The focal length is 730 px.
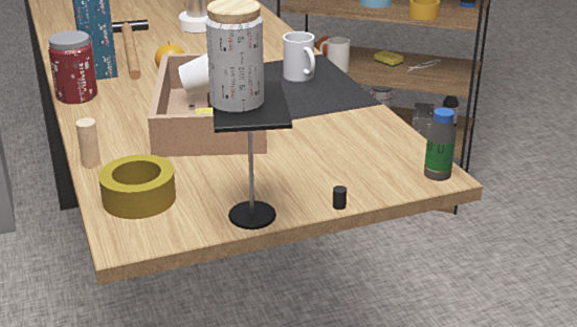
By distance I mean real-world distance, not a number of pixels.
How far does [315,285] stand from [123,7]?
3.276ft

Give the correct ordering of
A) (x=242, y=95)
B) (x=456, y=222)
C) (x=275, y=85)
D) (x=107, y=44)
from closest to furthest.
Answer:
(x=242, y=95), (x=275, y=85), (x=107, y=44), (x=456, y=222)

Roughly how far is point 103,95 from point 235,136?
0.386 m

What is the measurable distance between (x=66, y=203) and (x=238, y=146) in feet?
5.019

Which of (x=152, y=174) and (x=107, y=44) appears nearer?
(x=152, y=174)

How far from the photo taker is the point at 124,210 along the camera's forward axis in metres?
1.085

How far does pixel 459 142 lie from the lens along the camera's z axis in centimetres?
256.1

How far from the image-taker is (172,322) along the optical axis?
2.101 m

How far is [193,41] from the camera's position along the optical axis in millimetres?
1766

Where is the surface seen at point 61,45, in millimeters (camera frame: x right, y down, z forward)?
(-437, -226, 1386)

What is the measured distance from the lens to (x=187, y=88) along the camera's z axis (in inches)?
55.08

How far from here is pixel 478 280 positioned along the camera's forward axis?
2276 millimetres

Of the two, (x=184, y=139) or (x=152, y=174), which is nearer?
(x=152, y=174)

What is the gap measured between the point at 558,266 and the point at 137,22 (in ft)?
4.889

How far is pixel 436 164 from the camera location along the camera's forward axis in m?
1.177

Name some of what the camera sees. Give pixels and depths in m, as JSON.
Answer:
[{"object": "cylinder", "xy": [88, 143], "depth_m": 1.200}, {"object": "jar", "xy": [72, 67], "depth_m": 1.406}, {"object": "bottle", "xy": [440, 146], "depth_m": 1.160}]

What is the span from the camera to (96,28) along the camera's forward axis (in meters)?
1.505

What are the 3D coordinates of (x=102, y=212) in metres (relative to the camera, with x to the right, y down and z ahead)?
(-0.284, 0.074, 1.109)
